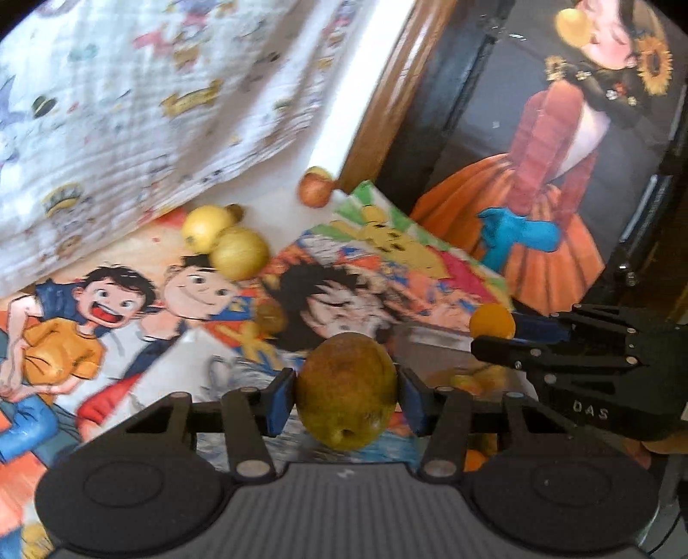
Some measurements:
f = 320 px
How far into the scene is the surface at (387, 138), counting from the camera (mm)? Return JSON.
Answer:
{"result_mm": 566}
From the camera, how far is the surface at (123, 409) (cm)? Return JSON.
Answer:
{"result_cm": 15.8}
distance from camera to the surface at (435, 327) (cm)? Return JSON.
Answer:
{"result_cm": 36.0}
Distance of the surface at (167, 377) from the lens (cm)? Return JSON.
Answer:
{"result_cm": 18.8}
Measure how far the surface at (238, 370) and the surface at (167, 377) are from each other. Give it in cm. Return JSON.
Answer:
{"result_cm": 5.4}
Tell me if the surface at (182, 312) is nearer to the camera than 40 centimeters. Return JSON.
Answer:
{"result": true}
